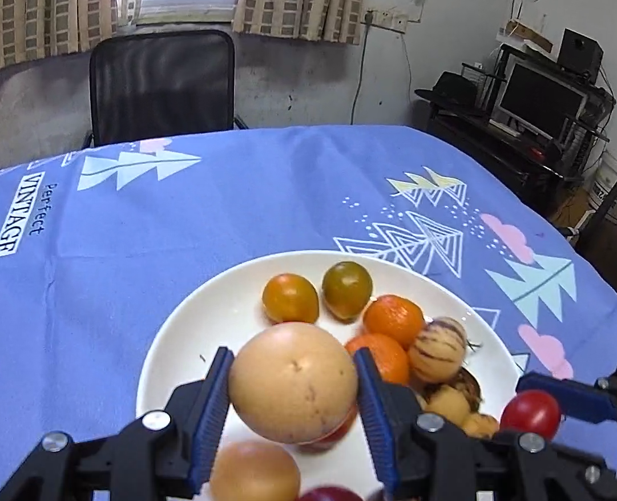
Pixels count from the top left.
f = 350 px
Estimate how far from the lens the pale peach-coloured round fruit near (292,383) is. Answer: 95 mm
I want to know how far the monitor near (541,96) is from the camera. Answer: 1271 mm
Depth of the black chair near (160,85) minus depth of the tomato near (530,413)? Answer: 740 mm
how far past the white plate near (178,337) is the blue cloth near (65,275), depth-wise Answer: 47 mm
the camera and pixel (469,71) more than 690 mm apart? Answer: Yes
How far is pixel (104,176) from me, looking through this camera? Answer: 370 mm
